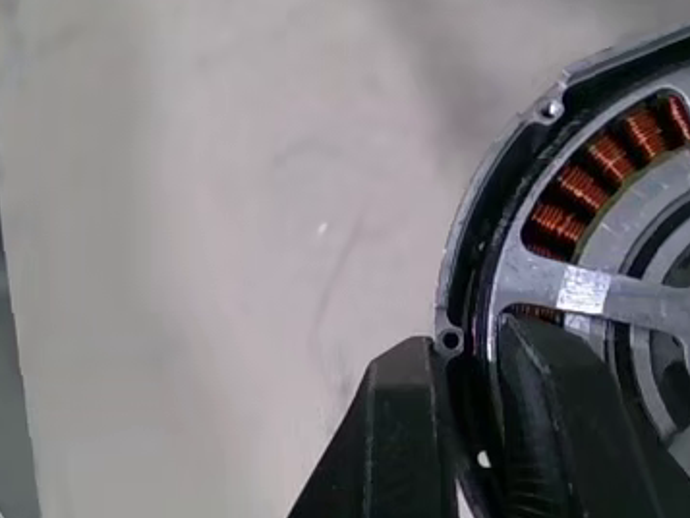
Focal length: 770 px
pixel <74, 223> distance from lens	167 millimetres
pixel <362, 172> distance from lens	150 millimetres
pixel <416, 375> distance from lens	79 millimetres
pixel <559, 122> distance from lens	98 millimetres
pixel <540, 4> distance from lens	144 millimetres
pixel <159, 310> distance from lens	158 millimetres
